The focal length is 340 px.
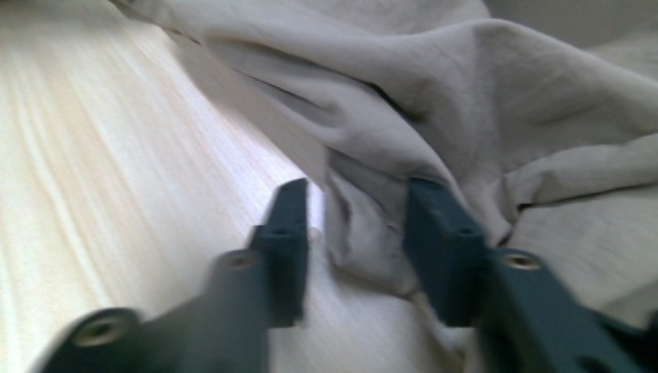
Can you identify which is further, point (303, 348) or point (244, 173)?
point (244, 173)

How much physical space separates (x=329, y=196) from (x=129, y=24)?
174 millimetres

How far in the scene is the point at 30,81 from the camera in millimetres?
169

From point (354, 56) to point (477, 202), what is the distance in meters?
0.063

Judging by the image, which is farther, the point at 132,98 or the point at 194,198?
the point at 132,98

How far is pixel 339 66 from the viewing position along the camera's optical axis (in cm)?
12.1

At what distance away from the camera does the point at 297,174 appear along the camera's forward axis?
0.118 meters

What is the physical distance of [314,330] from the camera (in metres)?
0.102

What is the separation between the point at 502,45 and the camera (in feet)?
0.371

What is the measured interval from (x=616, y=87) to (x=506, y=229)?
0.057 meters

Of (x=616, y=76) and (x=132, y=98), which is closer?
(x=616, y=76)

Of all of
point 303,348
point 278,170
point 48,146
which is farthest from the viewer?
point 48,146

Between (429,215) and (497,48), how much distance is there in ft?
0.233

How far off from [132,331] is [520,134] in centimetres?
12.7

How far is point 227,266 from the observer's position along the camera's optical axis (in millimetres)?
69

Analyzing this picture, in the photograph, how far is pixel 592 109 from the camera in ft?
0.358

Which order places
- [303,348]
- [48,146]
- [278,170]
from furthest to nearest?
[48,146], [278,170], [303,348]

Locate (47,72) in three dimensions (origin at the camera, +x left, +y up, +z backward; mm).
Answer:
(145, 59, -173)

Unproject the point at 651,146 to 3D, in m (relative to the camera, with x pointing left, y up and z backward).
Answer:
(-0.097, 0.012, -0.100)

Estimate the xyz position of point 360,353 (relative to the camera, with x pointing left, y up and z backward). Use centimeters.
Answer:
(-1.0, -4.9, -9.8)

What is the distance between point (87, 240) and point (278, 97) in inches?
3.60

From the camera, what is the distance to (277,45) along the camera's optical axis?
0.448 ft

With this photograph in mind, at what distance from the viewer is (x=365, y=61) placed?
11.3 cm
